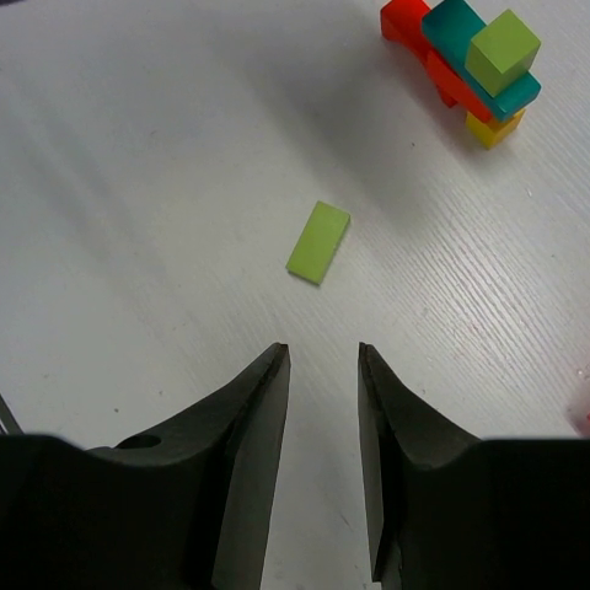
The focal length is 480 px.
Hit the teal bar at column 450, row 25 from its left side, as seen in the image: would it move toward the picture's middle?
No.
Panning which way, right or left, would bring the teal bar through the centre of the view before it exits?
Right.
